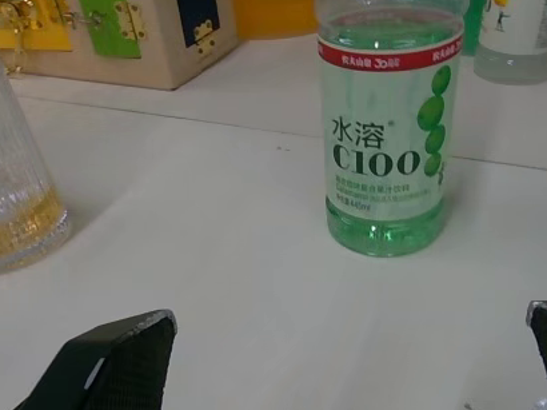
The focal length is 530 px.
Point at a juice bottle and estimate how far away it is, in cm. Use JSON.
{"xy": [390, 23], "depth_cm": 20.2}
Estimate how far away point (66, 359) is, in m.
0.072
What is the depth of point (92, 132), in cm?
39.5
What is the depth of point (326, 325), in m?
0.235
